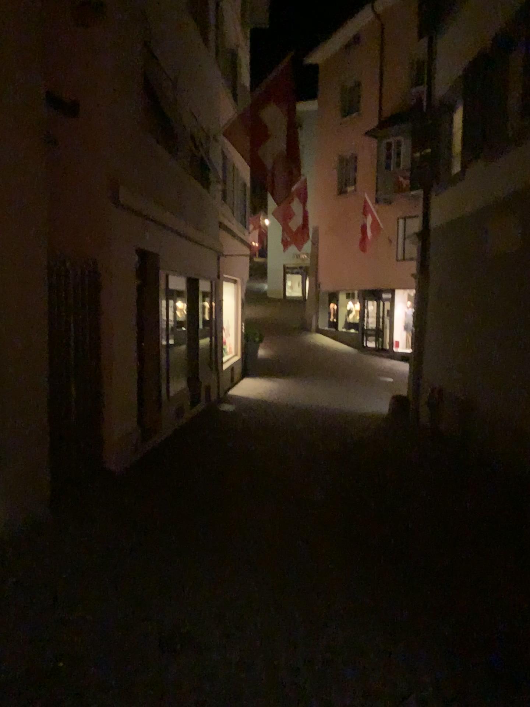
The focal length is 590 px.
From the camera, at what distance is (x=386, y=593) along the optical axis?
3498 millimetres

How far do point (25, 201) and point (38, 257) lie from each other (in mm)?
416

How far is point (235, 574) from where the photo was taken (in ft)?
12.1

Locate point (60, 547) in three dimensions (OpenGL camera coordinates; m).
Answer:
(-1.37, -1.36, -3.95)

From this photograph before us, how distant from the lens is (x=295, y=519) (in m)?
4.73

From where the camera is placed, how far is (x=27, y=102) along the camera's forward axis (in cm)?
426

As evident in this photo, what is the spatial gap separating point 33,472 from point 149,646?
2.11m

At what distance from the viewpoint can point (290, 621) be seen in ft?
10.3

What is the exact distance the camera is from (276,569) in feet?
12.4

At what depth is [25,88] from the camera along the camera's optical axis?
422cm

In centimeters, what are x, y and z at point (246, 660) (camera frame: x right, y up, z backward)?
(-9, -149, -277)

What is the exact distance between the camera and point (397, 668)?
8.98ft

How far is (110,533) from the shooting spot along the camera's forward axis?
4.23 m

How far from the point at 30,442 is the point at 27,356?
66 centimetres

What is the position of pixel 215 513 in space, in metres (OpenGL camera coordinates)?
(-0.40, -1.37, -4.77)
